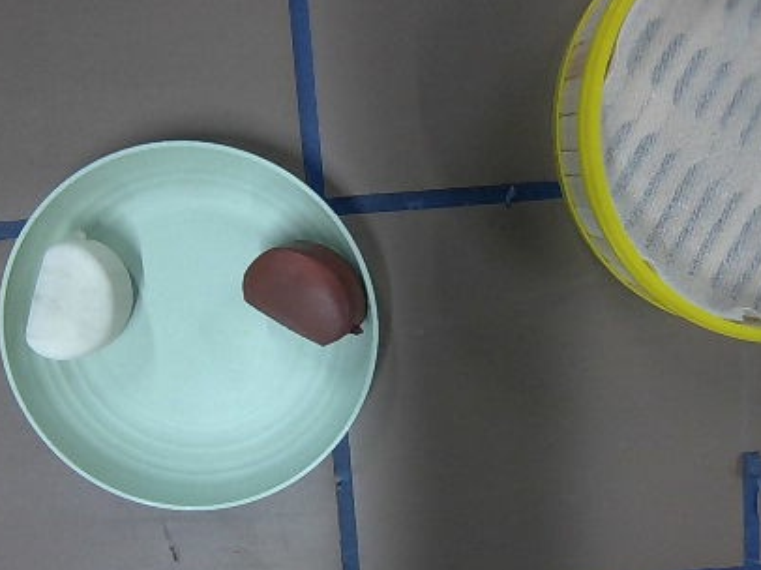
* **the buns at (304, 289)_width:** 63 millimeters
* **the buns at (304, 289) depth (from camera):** 441 millimeters
